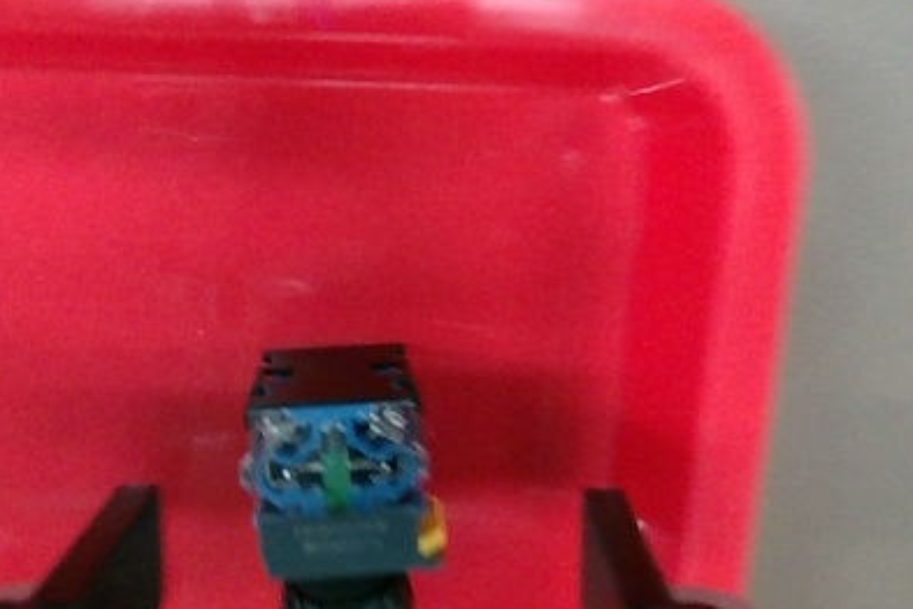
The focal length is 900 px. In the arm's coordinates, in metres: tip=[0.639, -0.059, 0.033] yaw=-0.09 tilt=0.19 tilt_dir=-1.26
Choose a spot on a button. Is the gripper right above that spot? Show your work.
Button: pixel (340, 482)
Going straight down, the gripper lands at: (370, 488)
Gap right in the picture ≈ -0.005 m
Gap up in the picture ≈ 0.002 m
Picture right, in the arm's axes = (cos(yaw), sin(yaw)) = (cos(-0.09), sin(-0.09)) = (0.996, -0.090)
Picture up, in the arm's axes = (-sin(yaw), cos(yaw)) = (0.090, 0.996)
Move = gap right × picture right + gap up × picture up = -0.005 × (0.996, -0.090) + 0.002 × (0.090, 0.996) = (-0.005, 0.002) m
Goal = tip + move = (0.639, -0.059) + (-0.005, 0.002) = (0.634, -0.057) m
Distance to move = √((-0.005)² + 0.002²) = 0.005 m
Lined up (within 0.02 m)? 0.005 < 0.02, so yes
